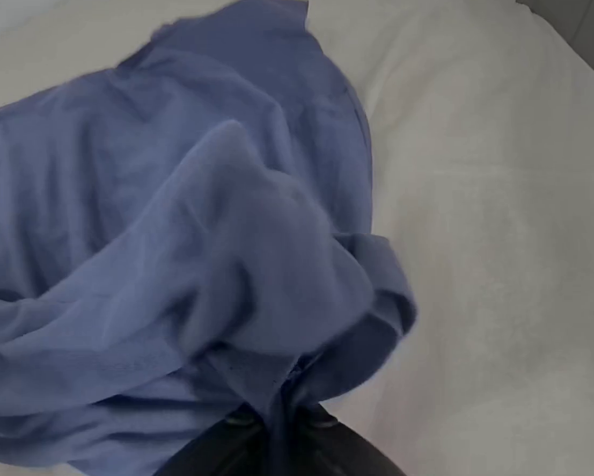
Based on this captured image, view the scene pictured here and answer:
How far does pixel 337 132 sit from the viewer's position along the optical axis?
0.177 metres

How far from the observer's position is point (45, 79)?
26.1cm

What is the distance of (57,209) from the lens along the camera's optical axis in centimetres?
15.9

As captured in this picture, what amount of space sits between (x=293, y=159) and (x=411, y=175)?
0.248 ft

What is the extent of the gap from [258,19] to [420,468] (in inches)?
14.01

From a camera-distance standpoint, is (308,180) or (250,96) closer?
(308,180)

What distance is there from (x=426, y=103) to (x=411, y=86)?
2.3 centimetres

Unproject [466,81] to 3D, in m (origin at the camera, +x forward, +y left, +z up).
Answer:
(0.234, -0.157, 0.148)

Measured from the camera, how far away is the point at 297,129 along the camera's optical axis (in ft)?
0.591

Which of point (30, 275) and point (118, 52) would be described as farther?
point (118, 52)

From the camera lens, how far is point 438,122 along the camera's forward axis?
20.5cm

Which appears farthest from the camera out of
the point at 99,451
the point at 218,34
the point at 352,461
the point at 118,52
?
the point at 118,52

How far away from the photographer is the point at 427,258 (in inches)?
6.34

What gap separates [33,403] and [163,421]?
0.258 ft

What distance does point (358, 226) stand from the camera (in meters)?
0.157

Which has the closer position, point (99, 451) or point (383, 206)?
point (99, 451)

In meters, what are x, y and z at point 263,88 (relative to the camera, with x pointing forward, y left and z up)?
(0.195, 0.022, 0.103)

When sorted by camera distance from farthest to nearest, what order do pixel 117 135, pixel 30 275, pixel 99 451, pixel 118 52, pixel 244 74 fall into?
pixel 118 52 > pixel 244 74 > pixel 117 135 > pixel 30 275 > pixel 99 451

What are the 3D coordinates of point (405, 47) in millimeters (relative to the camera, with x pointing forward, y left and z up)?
(257, -109, 192)

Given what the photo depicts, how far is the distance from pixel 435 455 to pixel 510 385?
0.058 meters

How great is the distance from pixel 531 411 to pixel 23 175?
0.376 metres

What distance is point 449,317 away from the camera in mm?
147

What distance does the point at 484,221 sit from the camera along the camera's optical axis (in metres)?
0.172
